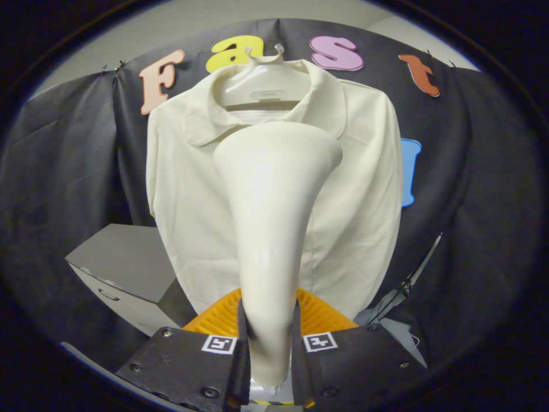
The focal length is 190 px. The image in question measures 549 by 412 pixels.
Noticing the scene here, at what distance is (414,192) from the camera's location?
0.604 metres

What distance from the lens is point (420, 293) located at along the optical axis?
31.86 inches

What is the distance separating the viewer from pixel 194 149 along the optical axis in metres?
0.233

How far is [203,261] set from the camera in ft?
0.961

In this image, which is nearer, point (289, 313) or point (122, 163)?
point (289, 313)

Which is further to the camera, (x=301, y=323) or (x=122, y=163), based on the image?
(x=122, y=163)

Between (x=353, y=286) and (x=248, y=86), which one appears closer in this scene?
(x=248, y=86)

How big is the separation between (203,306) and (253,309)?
34.1 centimetres

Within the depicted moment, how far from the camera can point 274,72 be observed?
0.661 ft

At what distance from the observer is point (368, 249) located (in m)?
0.267

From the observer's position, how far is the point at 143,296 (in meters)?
0.293

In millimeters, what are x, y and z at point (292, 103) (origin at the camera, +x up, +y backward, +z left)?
(154, -211, -24)

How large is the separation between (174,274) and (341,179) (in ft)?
1.394

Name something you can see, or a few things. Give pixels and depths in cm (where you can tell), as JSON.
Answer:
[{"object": "pale hanger", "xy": [261, 80]}, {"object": "cream garment steamer", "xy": [272, 229], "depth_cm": 9.6}, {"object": "cream polo shirt", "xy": [359, 189], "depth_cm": 22.5}, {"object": "drawer handle", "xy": [103, 293]}]

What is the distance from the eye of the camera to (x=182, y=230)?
0.904 feet

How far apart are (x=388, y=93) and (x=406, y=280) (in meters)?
1.233

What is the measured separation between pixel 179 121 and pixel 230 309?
0.275 metres

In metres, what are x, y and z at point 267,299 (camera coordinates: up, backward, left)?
(-0.060, -0.092, 0.004)
